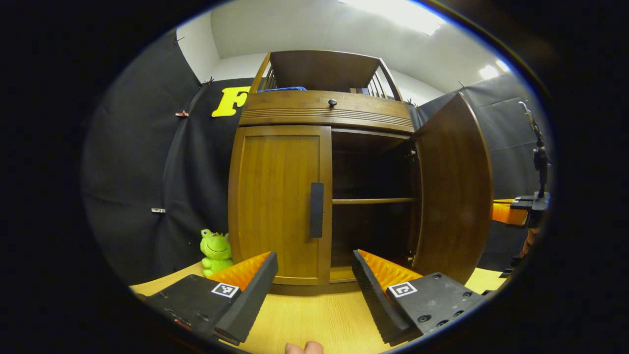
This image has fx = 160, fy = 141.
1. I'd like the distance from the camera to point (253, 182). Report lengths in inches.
~15.6 in
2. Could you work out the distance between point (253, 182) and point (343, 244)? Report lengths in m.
~0.624 m
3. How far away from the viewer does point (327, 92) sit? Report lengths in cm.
~45.3 cm
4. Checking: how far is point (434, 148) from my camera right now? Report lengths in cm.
~32.3 cm
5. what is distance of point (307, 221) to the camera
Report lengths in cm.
~39.6 cm
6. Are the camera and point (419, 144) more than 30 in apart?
no
